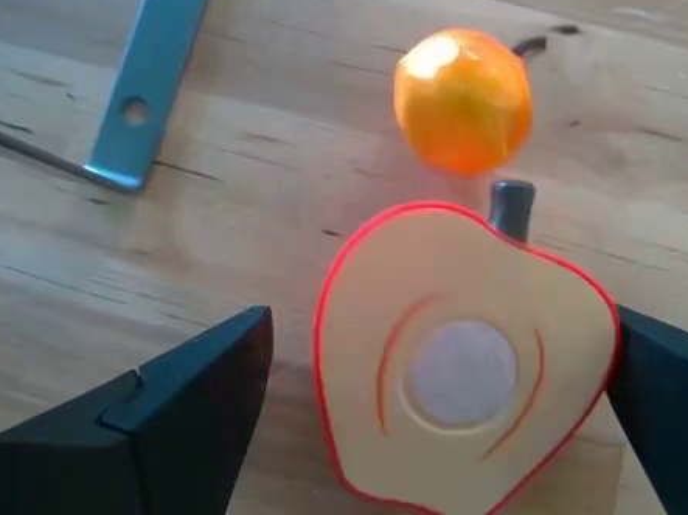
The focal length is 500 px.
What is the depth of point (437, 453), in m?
0.09
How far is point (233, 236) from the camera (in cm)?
12.0
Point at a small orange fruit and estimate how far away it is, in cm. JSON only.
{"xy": [462, 79], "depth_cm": 10.0}
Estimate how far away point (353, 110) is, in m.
0.12
